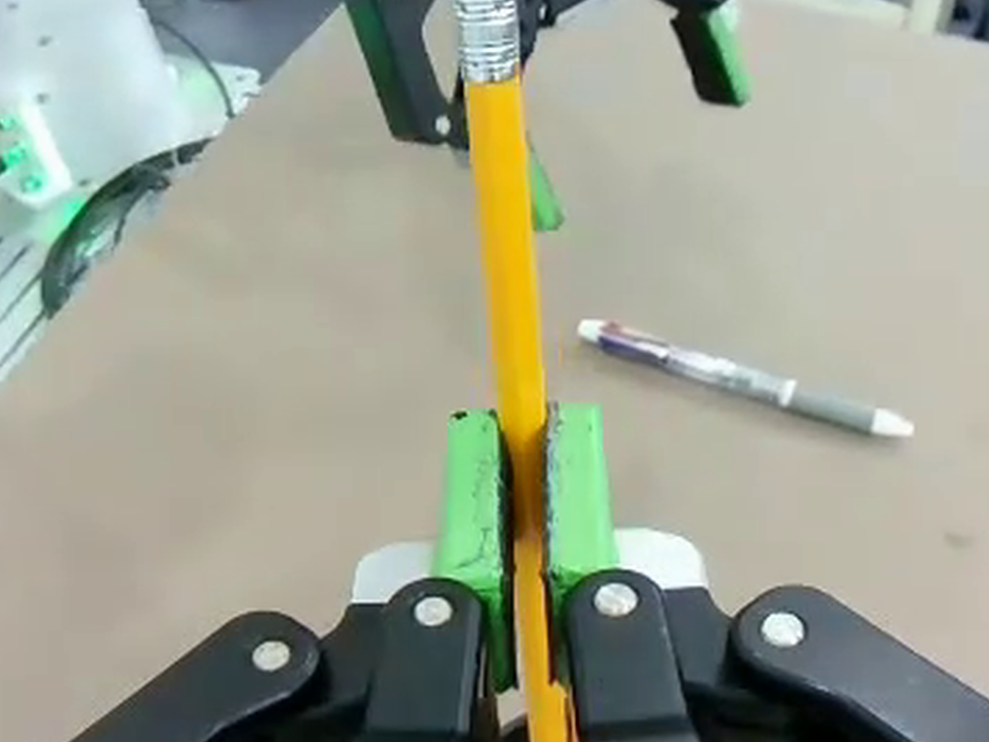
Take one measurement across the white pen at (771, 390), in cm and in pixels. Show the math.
Physical span ≈ 14.3 cm
Edges: (578, 328), (911, 435)
Span in pixels = sqrt((911 - 578)^2 + (435 - 328)^2) = 350 px
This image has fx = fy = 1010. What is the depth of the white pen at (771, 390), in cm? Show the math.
Distance = focal length * physical span / span in pixels = 1010 * 14.3 / 350 = 41.3 cm
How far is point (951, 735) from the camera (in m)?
0.077
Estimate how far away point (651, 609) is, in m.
0.098
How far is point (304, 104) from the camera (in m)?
0.556
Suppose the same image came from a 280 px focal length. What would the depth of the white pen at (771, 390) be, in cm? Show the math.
Distance = focal length * physical span / span in pixels = 280 * 14.3 / 350 = 11.4 cm
